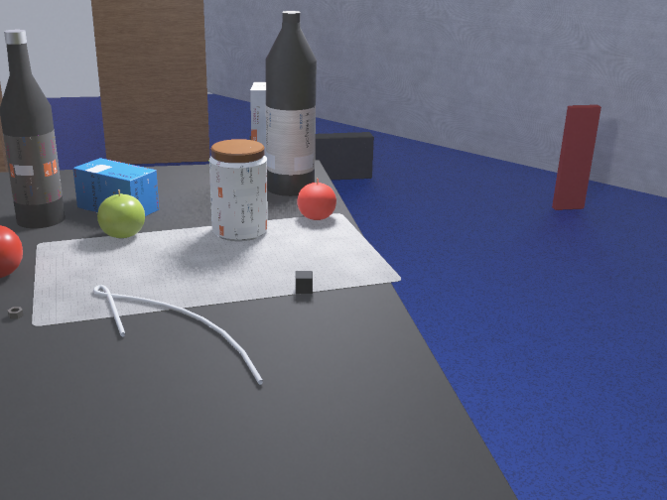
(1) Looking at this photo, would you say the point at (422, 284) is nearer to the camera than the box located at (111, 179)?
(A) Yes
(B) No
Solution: (B) No
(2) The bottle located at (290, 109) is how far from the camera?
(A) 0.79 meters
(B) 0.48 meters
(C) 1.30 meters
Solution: (C) 1.30 meters
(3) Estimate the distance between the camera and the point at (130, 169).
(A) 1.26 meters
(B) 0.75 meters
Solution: (A) 1.26 meters
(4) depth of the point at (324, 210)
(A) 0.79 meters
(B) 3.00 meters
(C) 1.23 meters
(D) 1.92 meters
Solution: (C) 1.23 meters
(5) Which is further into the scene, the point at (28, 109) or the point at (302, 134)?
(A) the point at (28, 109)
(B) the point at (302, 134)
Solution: (B) the point at (302, 134)
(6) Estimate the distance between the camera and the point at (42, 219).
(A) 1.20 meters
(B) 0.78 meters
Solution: (A) 1.20 meters
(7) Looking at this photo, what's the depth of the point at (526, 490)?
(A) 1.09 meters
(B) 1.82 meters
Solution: (B) 1.82 meters
